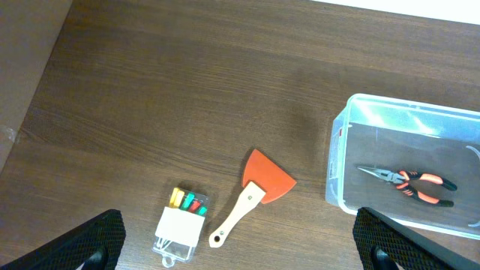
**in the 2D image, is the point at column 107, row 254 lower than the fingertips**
yes

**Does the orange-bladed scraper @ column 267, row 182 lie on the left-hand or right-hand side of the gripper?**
right

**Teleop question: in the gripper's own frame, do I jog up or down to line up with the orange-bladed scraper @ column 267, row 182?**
down

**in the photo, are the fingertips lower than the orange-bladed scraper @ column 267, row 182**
yes

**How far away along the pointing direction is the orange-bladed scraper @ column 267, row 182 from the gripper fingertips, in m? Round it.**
0.29 m

